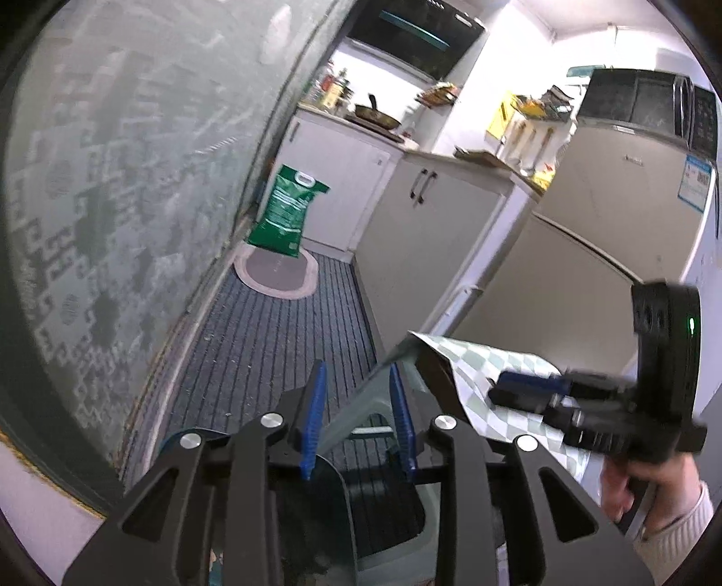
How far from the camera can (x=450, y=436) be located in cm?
7.1

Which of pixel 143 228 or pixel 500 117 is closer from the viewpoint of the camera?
pixel 143 228

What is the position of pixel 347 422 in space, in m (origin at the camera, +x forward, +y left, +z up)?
(0.354, 0.014, -0.170)

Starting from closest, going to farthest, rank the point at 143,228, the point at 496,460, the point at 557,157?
the point at 496,460 → the point at 143,228 → the point at 557,157

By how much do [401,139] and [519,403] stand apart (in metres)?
1.402

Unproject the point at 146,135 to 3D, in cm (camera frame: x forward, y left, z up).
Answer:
(18.1, 21.4, 16.6)

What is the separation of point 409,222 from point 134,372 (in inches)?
38.15

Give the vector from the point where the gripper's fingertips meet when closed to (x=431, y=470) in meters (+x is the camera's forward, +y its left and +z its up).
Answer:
(-0.065, -0.021, -0.014)

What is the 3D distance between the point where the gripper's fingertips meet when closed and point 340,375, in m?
0.735

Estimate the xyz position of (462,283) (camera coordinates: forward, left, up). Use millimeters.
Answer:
(678, -270, 38)

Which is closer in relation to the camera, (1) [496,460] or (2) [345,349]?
(1) [496,460]

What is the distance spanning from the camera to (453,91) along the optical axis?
3.710 ft

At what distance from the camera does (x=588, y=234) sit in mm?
385

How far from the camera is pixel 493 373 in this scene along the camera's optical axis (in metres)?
0.303

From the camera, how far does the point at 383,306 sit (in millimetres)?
1029

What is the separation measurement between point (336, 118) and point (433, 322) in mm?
1059

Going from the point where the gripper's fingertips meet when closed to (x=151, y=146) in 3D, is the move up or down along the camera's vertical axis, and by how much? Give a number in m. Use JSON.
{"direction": "up", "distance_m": 0.199}

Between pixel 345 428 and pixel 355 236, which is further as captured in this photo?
pixel 355 236

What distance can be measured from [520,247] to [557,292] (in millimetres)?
165

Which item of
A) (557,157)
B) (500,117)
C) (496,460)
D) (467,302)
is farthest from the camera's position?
(500,117)

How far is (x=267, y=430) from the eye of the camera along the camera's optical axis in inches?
2.81

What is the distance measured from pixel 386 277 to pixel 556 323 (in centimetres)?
70.7

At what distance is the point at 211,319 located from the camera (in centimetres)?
77.5

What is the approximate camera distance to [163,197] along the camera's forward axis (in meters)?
0.285

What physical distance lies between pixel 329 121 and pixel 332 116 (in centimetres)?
3.2

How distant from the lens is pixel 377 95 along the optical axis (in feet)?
4.771

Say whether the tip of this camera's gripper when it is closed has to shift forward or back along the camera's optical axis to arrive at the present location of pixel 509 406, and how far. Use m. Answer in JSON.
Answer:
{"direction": "forward", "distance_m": 0.022}
